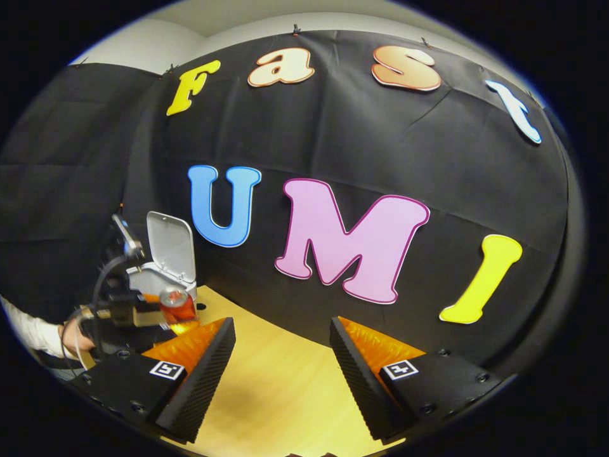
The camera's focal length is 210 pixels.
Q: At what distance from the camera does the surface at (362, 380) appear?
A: It's 0.069 m away.
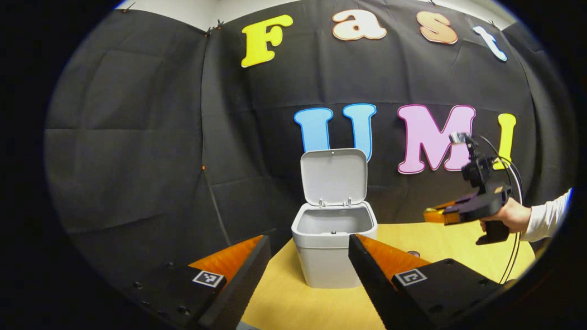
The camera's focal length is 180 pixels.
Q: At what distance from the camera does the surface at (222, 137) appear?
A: It's 0.839 m away.
